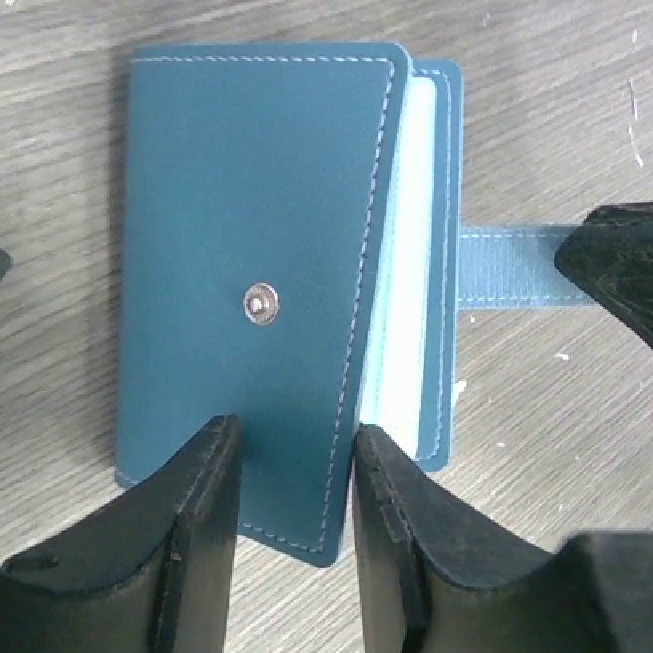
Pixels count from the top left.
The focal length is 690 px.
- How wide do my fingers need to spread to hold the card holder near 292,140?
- about 3 in
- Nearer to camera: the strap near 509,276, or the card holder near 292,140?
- the card holder
